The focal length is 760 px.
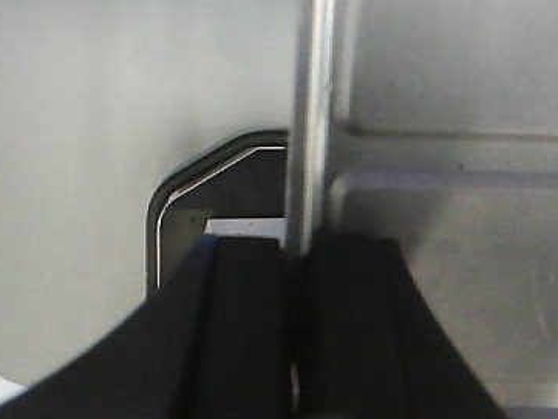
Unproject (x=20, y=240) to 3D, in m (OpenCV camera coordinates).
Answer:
(-0.346, 0.040, 1.038)

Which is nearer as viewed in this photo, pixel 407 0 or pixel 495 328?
pixel 407 0

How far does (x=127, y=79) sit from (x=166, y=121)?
0.075 meters

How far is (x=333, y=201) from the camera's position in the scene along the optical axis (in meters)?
0.128

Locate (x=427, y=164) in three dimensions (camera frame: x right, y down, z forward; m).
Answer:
(0.025, -0.008, 0.128)

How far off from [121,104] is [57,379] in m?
0.954

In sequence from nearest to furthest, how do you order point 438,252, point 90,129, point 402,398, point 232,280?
point 402,398 → point 232,280 → point 438,252 → point 90,129

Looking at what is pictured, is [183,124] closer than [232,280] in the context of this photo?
No

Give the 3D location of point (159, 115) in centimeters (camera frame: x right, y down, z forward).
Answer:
(-15.9, -12.5, 100.7)

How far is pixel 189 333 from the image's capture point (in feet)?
0.306

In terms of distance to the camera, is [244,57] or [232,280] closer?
[232,280]

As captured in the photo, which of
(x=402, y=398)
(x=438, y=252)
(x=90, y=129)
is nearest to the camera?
(x=402, y=398)

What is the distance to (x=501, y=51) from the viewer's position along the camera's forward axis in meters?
0.121

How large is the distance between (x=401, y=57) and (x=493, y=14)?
0.053 feet

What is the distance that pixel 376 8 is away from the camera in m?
0.119

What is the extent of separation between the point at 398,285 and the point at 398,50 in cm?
3.9

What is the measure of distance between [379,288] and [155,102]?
0.926 m

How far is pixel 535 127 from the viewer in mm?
126

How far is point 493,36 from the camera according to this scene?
12.1 centimetres

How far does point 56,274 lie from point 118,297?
96 millimetres

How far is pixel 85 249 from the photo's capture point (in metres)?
1.071

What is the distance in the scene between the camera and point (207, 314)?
100 millimetres

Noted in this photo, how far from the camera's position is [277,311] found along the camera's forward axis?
10.2 centimetres
